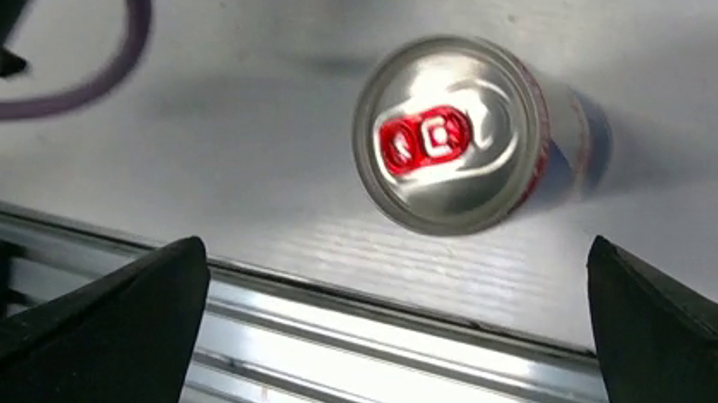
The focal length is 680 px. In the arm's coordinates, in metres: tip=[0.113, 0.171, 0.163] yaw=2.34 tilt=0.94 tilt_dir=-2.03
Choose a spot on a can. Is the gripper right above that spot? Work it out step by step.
Can: at (466, 138)
Where the gripper would land: (447, 246)
Gap right in the picture ≈ 0.006 m
Gap up in the picture ≈ 0.028 m
Picture right, in the arm's axes = (cos(yaw), sin(yaw)) = (cos(2.34), sin(2.34)) = (-0.696, 0.718)
Picture up, in the arm's axes = (-sin(yaw), cos(yaw)) = (-0.718, -0.696)
Move = gap right × picture right + gap up × picture up = 0.006 × (-0.696, 0.718) + 0.028 × (-0.718, -0.696) = (-0.024, -0.015) m
Target = tip + move = (0.113, 0.171) + (-0.024, -0.015) = (0.089, 0.156) m
Length of the move = √((-0.024)² + (-0.015)²) = 0.028 m
Lined up (within 0.02 m)? 0.028 ≥ 0.02, so no
